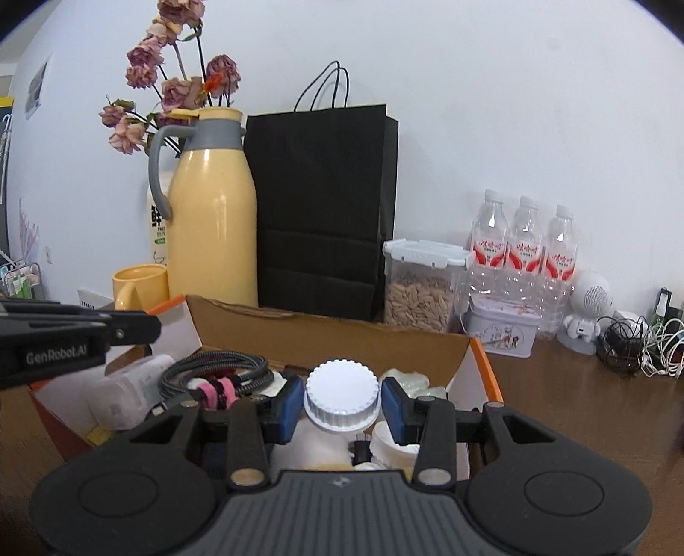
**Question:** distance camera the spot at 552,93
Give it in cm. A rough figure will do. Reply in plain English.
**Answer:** The spot at 552,93 appears at a camera distance of 36 centimetres.

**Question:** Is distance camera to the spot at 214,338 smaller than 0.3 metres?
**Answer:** no

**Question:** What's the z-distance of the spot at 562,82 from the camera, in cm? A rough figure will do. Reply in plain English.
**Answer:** The spot at 562,82 has a depth from the camera of 35 centimetres.

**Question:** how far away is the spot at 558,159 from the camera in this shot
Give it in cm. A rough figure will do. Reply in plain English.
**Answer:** The estimated depth of the spot at 558,159 from the camera is 40 centimetres.

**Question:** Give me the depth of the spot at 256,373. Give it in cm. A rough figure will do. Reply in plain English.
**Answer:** Along the camera's viewing axis, the spot at 256,373 is 21 centimetres out.

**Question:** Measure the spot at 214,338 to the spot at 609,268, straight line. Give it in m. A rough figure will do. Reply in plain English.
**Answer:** The distance from the spot at 214,338 to the spot at 609,268 is 0.65 metres.

